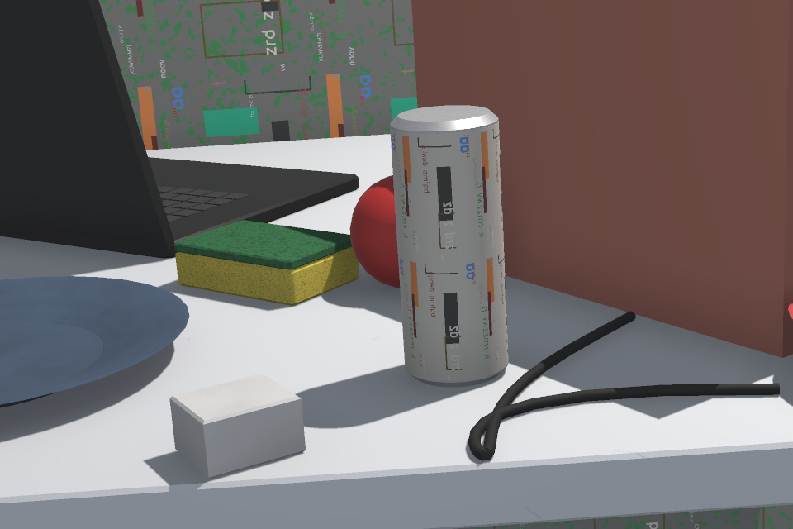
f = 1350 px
Of the laptop at (100, 154) and pixel (740, 300), the one farther from the camera is the laptop at (100, 154).
Of the sponge at (267, 261) and the can at (450, 244), the one farther from the camera is the sponge.
Of pixel (753, 502) and pixel (515, 214), the one farther from the camera is pixel (515, 214).
Of pixel (418, 221) and pixel (396, 298), the one farther from the camera is pixel (396, 298).
